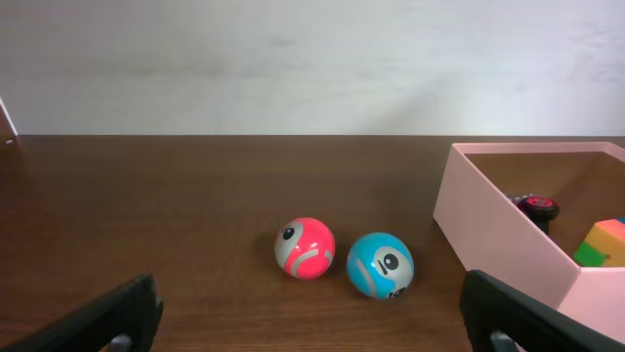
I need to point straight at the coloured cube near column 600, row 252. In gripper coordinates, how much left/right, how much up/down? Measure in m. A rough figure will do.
right by 0.28, then down by 0.13
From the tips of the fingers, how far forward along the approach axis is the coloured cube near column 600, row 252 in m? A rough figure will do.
0.18
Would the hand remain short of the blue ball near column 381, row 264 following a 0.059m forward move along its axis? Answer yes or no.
Yes.
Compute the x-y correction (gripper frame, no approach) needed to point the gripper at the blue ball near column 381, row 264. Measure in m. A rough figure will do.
right by 0.06, then down by 0.11
